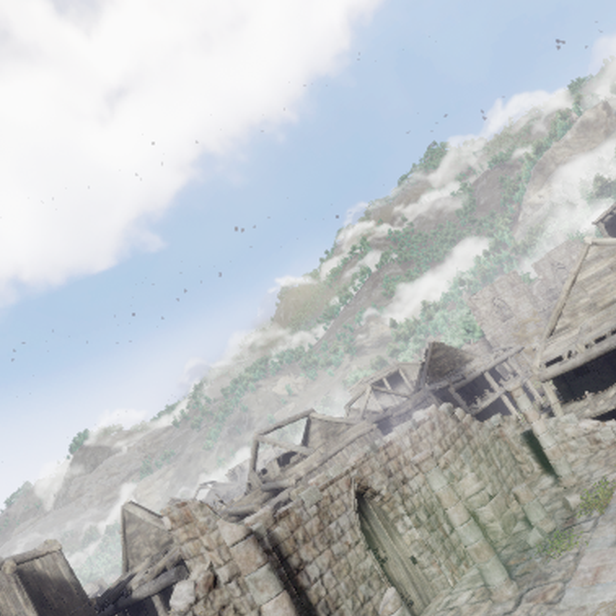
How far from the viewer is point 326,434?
3636 cm

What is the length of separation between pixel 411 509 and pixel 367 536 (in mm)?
1920

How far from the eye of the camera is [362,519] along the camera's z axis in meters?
14.2

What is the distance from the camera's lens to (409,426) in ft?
57.2

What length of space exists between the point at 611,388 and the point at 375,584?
14632 mm

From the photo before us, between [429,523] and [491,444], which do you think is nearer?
[429,523]

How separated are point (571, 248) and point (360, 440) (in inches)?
2118

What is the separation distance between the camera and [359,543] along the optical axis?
13.4m

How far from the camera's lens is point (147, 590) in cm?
2212

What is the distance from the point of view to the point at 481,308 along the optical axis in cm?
5555

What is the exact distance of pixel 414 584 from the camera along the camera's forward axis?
14.0 m

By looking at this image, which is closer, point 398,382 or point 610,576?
point 610,576

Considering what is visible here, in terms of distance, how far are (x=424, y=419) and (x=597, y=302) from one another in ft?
35.6

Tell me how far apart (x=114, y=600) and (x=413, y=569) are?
56.4 feet

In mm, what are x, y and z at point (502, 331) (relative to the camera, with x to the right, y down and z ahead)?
(21114, 2769, 54293)

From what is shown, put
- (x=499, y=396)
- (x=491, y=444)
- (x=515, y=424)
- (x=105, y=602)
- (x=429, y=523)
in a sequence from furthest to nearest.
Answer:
(x=499, y=396)
(x=105, y=602)
(x=515, y=424)
(x=491, y=444)
(x=429, y=523)

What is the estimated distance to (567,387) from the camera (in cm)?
2345

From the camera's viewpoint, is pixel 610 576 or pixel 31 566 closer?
pixel 610 576

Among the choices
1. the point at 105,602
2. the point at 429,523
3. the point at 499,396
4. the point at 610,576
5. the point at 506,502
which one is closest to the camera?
the point at 610,576

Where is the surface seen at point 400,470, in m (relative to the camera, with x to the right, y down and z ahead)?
(2.96, 5.16, 15.87)

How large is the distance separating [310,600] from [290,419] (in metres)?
24.5

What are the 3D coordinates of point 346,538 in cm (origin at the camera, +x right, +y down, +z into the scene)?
(105, 608, 1319)

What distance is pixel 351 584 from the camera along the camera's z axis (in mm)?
12544
